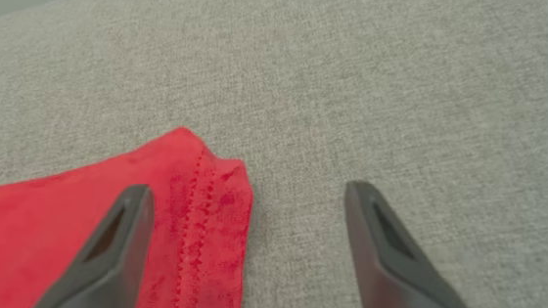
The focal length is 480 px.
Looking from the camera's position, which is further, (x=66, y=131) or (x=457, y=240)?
(x=66, y=131)

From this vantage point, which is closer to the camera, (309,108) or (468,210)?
(468,210)

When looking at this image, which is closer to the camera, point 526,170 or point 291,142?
point 526,170

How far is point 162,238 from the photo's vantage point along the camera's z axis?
144 mm

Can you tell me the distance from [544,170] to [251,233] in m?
0.086

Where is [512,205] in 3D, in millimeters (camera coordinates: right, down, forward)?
(65, 14, 138)

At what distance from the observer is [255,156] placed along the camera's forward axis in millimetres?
167

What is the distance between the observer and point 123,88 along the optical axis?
208 millimetres

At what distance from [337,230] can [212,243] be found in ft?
0.121

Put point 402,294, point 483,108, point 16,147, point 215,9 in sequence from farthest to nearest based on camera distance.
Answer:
point 215,9
point 16,147
point 483,108
point 402,294

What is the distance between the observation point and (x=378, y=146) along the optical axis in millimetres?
160

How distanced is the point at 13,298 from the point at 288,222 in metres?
0.087

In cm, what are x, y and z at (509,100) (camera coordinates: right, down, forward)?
(7.6, -1.7, 16.4)

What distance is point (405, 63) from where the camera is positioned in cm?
18.5

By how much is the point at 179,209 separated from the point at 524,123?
0.111 metres

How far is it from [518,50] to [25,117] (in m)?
0.201

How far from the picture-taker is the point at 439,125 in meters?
0.161

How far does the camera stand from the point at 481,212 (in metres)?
0.138

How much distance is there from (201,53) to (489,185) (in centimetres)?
13.1

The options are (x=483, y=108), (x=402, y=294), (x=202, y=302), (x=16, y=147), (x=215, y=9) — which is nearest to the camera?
(x=402, y=294)

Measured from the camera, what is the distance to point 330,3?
0.223 metres

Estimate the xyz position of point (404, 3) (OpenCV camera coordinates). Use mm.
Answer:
(55, -64, 211)

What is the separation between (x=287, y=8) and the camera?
0.751ft
